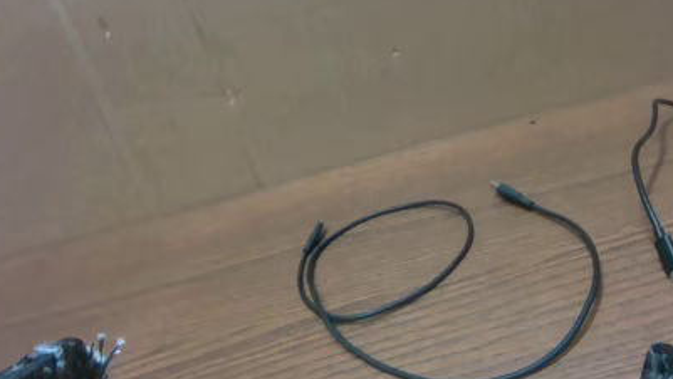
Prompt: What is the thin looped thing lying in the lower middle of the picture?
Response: It is a dark cable with a connector on each end.

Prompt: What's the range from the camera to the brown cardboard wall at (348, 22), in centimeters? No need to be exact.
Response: 57 cm

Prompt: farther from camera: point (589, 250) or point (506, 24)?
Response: point (506, 24)

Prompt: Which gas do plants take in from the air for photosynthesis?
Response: Carbon dioxide

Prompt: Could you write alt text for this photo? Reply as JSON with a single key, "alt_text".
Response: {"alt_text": "Dark cables lying on a wood-grain surface beside a plain brownish panel."}

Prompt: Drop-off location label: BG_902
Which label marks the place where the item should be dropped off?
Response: The item should be dropped off at BG_902.

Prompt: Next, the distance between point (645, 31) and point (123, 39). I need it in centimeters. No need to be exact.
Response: 56 cm

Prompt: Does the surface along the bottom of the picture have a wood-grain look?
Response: Yes, it has a visible wood-grain pattern.

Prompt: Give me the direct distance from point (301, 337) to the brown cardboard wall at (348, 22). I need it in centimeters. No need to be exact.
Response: 34 cm

